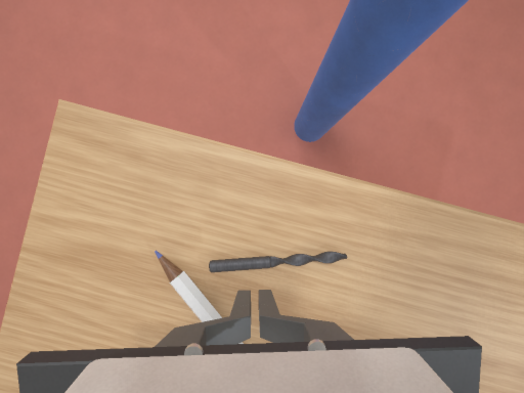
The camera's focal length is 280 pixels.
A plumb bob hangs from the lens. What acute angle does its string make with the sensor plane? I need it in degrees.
approx. 89 degrees
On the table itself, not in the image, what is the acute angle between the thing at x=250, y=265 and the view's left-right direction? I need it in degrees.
approx. 4 degrees
